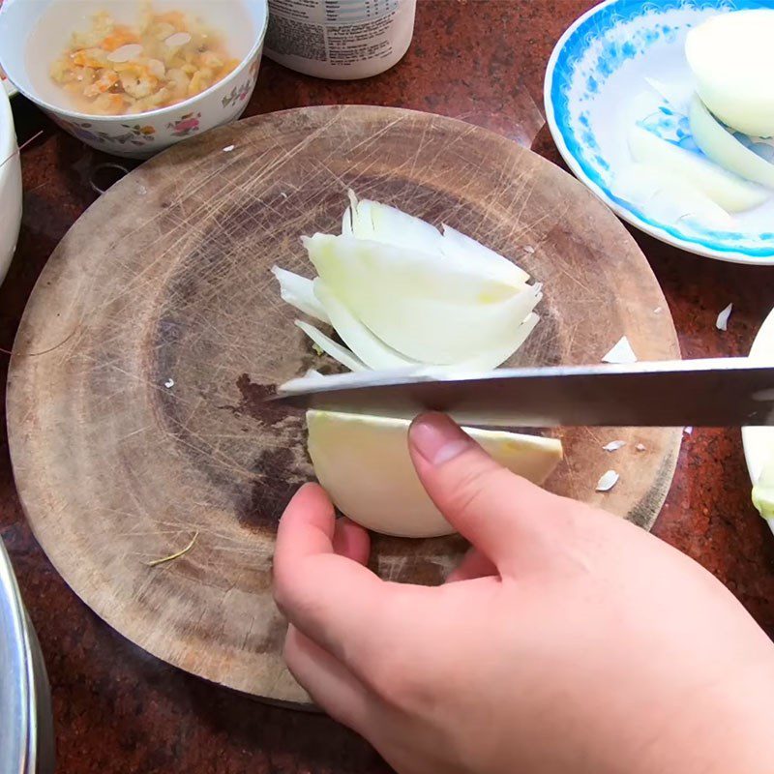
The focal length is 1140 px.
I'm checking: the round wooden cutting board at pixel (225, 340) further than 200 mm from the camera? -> Yes
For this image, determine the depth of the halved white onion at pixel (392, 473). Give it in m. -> 0.405 m
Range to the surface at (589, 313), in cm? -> 45.8 cm
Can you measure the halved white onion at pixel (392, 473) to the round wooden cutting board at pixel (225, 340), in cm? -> 9.4 cm
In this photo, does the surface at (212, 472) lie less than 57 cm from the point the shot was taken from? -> Yes
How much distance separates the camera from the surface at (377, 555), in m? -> 0.414 m
